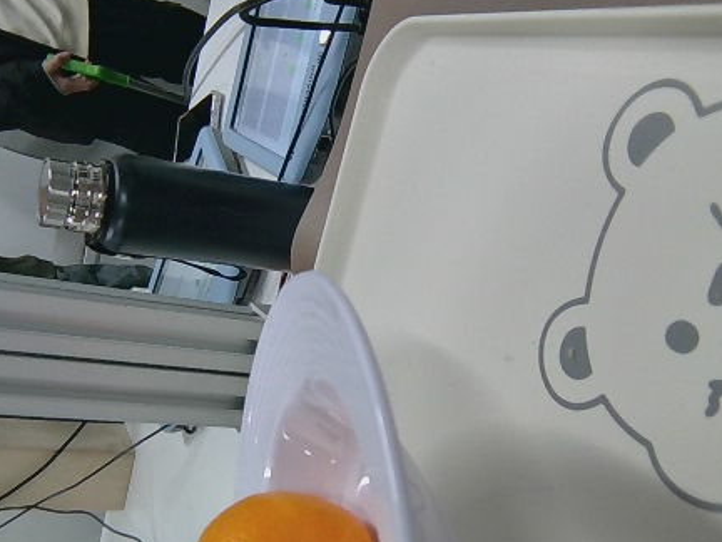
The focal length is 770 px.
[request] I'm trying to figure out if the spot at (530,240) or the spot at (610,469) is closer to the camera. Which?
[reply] The spot at (610,469)
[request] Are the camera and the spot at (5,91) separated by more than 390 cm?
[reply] No
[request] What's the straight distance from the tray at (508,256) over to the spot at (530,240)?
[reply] 1.2 cm
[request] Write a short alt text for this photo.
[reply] A sideways view of a workspace with a pale bear-patterned tray, a dark bottle, and an orange object by a white dish-like piece.
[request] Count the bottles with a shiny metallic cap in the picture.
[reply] There is one bottle with a shiny metallic cap.
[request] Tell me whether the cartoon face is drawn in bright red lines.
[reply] No, the cartoon face is drawn in grey lines.
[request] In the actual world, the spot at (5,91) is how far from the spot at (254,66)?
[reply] 117.2 cm
